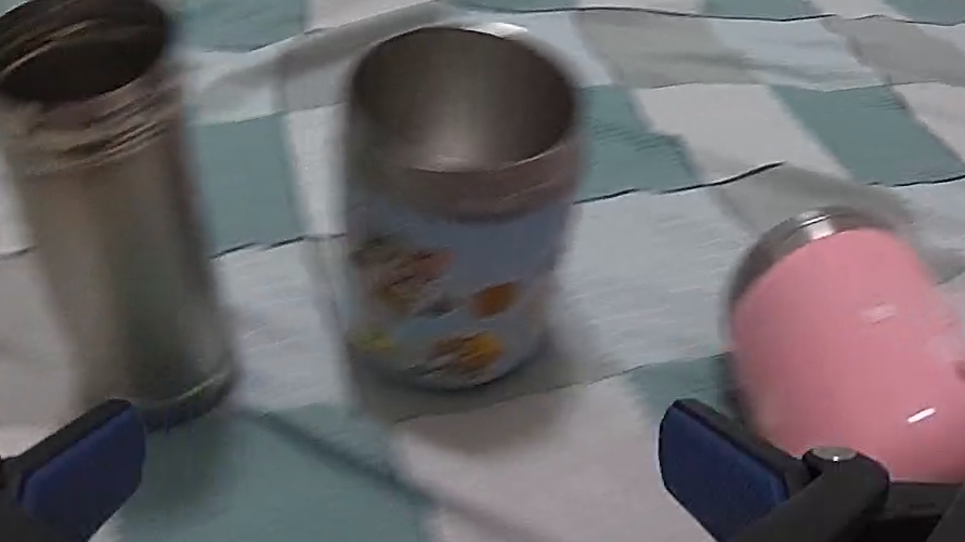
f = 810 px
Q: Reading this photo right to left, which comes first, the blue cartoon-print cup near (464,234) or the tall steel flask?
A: The blue cartoon-print cup.
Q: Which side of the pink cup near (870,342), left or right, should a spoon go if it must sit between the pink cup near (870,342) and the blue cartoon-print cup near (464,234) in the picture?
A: Left.
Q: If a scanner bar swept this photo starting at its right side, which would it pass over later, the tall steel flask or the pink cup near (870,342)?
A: The tall steel flask.
